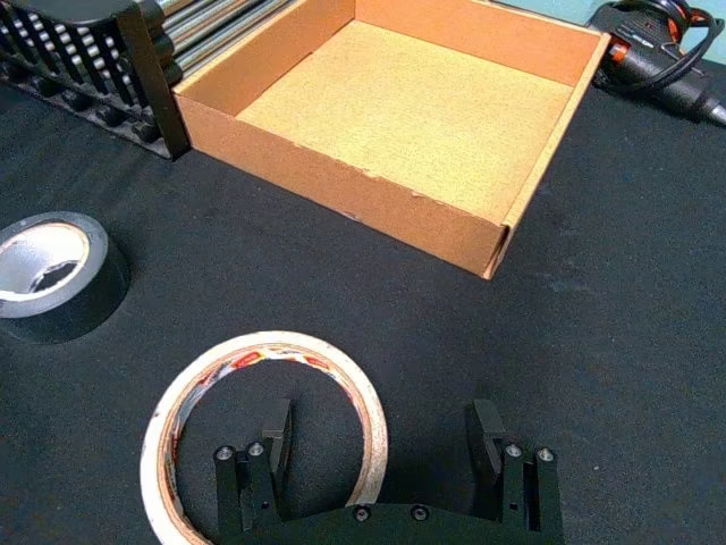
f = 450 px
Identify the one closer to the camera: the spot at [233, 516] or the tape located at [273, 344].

The spot at [233, 516].

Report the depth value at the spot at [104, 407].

Its depth is about 18.5 centimeters.

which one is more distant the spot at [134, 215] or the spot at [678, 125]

The spot at [678, 125], by depth.

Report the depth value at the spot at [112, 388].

Approximately 18.9 centimeters.

